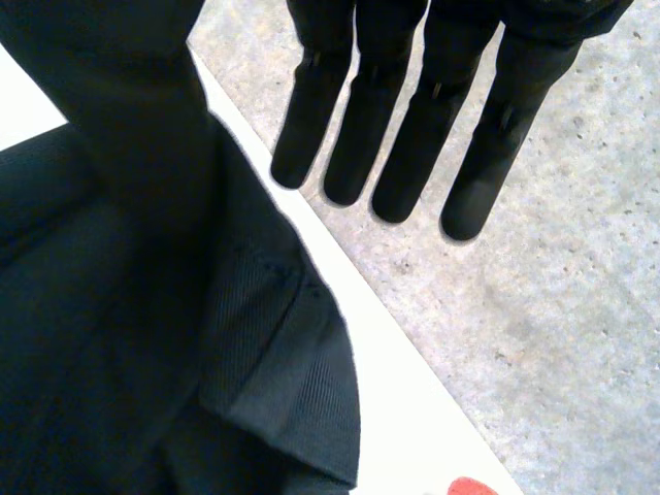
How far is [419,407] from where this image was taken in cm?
59.1

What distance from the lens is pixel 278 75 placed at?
77.6cm

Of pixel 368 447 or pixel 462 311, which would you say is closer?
pixel 368 447

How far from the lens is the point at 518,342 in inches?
24.30

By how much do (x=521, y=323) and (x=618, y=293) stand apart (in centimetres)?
13.2

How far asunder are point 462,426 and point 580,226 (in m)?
0.35

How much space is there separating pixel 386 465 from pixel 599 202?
0.45 m

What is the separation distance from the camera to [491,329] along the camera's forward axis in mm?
634

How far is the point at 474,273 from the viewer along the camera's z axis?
25.19 inches

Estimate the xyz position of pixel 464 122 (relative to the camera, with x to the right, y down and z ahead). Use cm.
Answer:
(21.5, -19.0, 63.0)

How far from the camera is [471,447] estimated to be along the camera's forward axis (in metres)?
0.62

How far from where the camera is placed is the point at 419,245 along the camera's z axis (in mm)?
677

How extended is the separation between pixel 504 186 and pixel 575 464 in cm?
42.5

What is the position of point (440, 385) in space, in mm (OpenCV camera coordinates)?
(189, 233, 669)

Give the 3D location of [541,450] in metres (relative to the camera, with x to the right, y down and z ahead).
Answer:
(0.328, 0.314, 0.612)

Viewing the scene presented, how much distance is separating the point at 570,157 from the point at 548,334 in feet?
0.85

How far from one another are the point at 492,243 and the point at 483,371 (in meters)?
0.20

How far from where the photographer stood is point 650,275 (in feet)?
1.75

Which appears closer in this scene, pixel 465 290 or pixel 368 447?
pixel 368 447

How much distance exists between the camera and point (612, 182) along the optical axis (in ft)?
1.79
